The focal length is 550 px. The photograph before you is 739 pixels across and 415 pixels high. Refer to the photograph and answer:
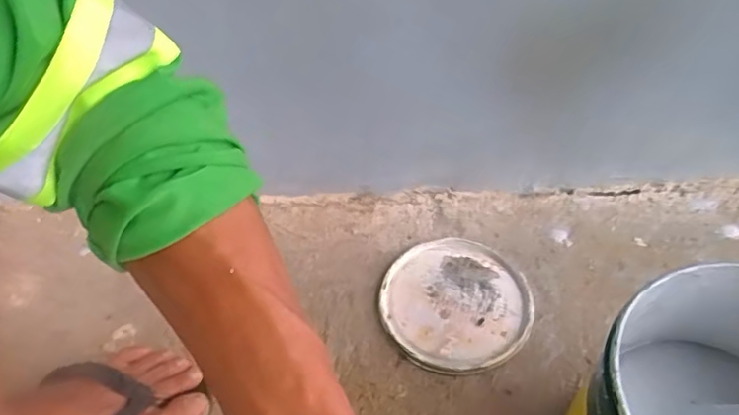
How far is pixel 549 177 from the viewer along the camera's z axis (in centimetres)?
62.5

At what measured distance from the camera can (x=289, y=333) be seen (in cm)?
23.2

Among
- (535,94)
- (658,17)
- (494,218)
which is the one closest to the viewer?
(658,17)

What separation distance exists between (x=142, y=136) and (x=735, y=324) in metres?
0.403

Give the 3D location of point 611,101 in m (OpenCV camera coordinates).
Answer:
(0.233, -0.102, 0.532)

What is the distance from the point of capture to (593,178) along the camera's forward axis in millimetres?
629

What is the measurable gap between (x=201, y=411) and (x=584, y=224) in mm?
449

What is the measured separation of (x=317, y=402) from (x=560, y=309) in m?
0.405

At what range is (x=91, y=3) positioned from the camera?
0.241 meters

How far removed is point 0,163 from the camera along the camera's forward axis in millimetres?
234

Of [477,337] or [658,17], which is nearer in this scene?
[658,17]

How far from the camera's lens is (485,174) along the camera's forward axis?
2.035ft

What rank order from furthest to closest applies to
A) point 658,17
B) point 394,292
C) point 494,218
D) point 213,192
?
point 494,218, point 394,292, point 658,17, point 213,192

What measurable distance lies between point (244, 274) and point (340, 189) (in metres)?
0.405

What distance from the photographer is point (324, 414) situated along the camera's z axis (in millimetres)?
218

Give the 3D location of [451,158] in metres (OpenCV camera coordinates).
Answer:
(0.088, -0.053, 0.599)

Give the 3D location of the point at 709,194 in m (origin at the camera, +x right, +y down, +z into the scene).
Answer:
(0.392, -0.015, 0.636)

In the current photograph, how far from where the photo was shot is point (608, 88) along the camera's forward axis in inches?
20.30

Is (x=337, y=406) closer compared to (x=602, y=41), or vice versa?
(x=337, y=406)

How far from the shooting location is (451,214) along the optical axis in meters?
0.648

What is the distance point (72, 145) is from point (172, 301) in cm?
8.4

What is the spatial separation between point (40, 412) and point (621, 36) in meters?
0.573
